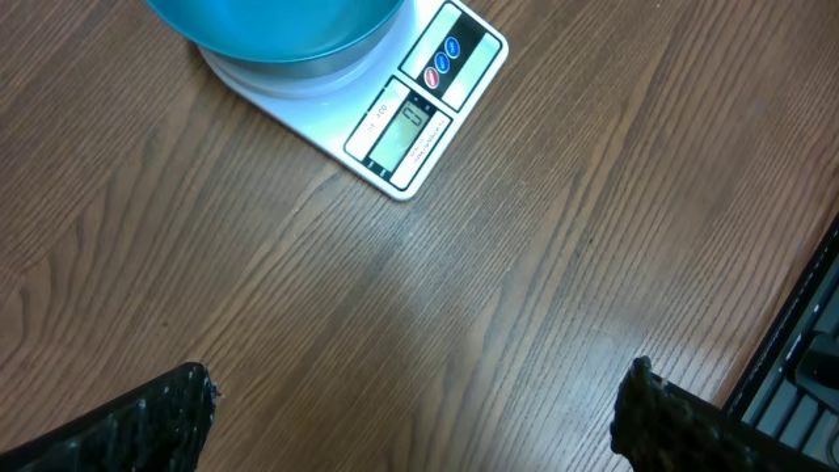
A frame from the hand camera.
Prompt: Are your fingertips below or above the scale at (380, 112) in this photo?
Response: below

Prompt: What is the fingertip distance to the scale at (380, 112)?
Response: 24.9 cm

